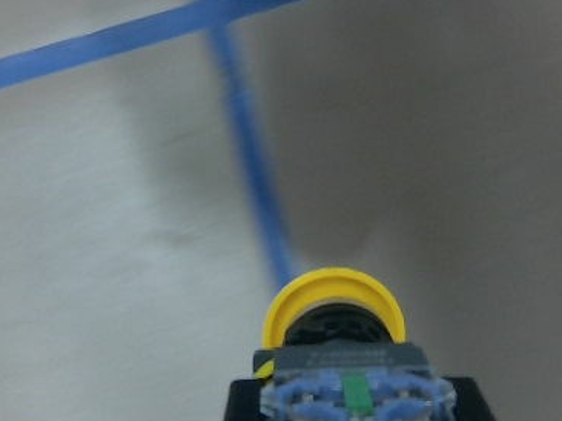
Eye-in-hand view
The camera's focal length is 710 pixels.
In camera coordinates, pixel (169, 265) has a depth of 27.7 cm.
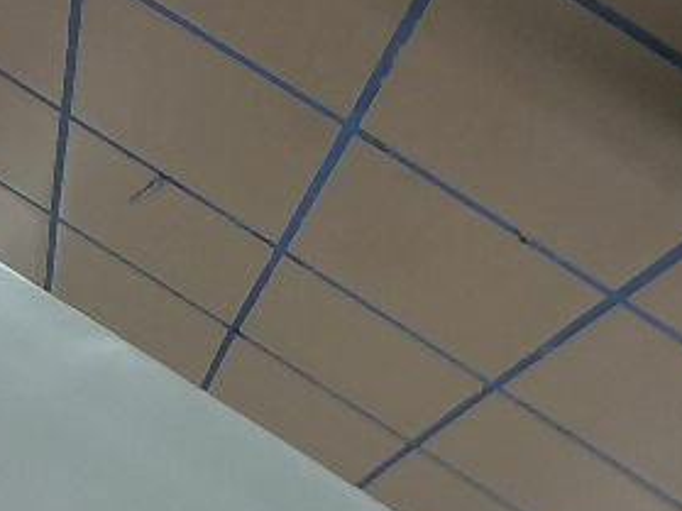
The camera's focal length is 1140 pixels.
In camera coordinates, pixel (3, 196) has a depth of 129.3 cm.
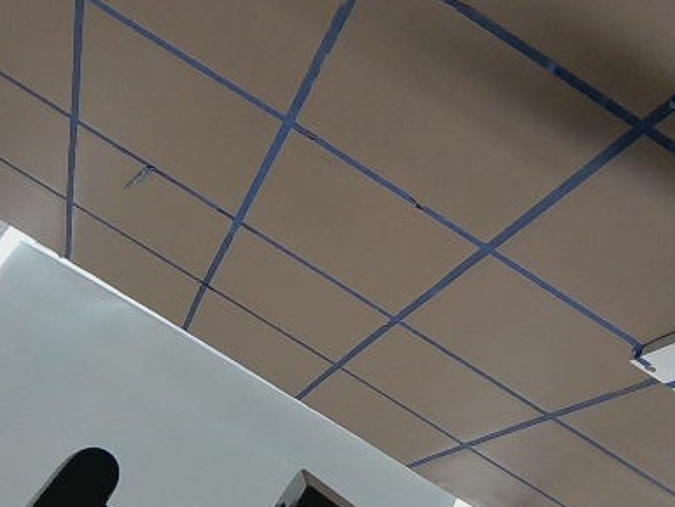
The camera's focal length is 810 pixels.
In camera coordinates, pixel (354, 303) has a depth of 106.8 cm.
